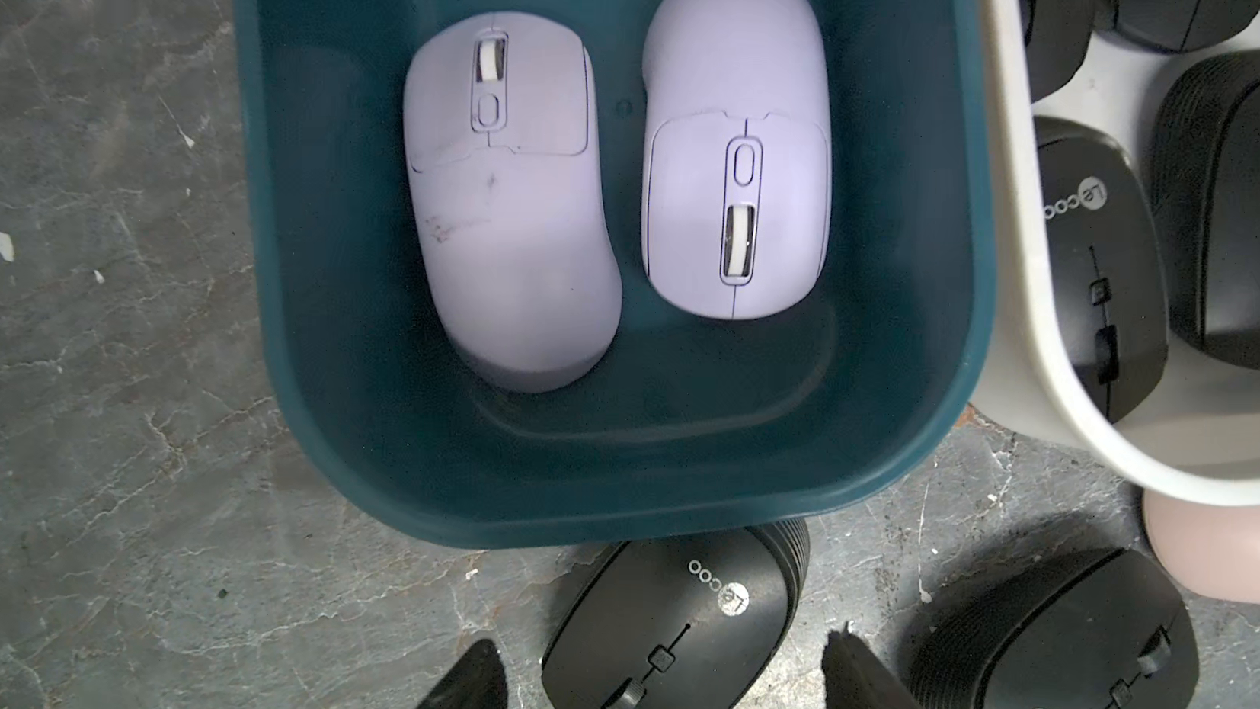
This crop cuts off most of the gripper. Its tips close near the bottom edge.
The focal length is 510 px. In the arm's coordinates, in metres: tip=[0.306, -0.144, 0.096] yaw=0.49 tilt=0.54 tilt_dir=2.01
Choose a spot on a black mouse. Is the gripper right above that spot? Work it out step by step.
Black mouse: at (675, 627)
Going straight down, the gripper lands at: (660, 585)
Error right in the picture ~ 0.004 m
Error up in the picture ~ -0.011 m
Picture right, in the arm's axes = (cos(yaw), sin(yaw)) = (cos(0.49), sin(0.49)) = (0.882, 0.471)
Picture up, in the arm's axes = (-sin(yaw), cos(yaw)) = (-0.471, 0.882)
Move = error right * picture right + error up * picture up = 0.004 * (0.882, 0.471) + (-0.011) * (-0.471, 0.882) = (0.009, -0.008) m
Target = tip + move = (0.306, -0.144) + (0.009, -0.008) = (0.315, -0.152) m
Distance to move = sqrt(0.009**2 + (-0.008)**2) = 0.012 m
Lined up (within 0.02 m)? 0.012 < 0.02, so yes
